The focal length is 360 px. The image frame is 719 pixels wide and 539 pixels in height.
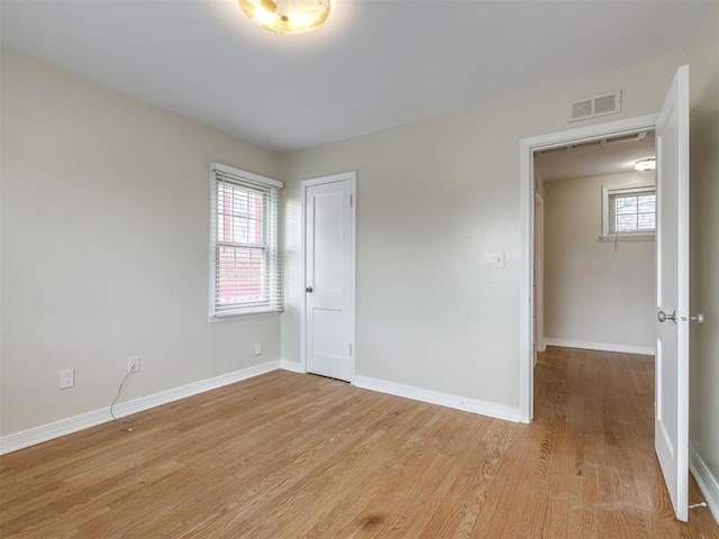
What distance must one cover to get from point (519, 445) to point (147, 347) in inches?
113

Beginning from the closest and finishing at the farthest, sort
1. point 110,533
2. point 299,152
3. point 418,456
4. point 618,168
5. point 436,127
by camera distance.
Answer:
point 110,533 → point 418,456 → point 436,127 → point 299,152 → point 618,168

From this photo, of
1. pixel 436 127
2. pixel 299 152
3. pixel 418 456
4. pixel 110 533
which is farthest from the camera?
pixel 299 152

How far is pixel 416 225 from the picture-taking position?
3230 mm

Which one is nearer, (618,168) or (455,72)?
(455,72)

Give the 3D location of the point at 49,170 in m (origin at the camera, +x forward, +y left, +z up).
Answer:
(2.39, 2.05, 0.66)

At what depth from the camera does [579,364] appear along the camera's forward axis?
14.4 feet

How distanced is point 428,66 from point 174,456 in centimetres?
294

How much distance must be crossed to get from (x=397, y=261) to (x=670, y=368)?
2029mm

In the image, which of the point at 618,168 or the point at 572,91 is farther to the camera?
the point at 618,168

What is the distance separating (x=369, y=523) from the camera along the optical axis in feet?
5.33

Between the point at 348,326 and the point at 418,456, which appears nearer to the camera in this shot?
the point at 418,456

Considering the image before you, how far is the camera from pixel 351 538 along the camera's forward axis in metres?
1.53

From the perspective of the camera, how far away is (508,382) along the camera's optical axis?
2.78 metres

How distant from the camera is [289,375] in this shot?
389 centimetres

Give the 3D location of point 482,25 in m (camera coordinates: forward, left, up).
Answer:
(1.98, -0.67, 1.34)

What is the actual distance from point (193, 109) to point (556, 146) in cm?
290

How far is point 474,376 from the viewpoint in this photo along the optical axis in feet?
9.59

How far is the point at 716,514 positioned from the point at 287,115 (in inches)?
143

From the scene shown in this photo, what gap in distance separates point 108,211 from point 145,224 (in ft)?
0.90

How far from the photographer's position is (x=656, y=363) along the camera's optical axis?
222cm

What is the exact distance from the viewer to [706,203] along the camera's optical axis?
1.88 metres

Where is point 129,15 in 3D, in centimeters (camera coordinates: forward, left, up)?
(191, 122, 135)
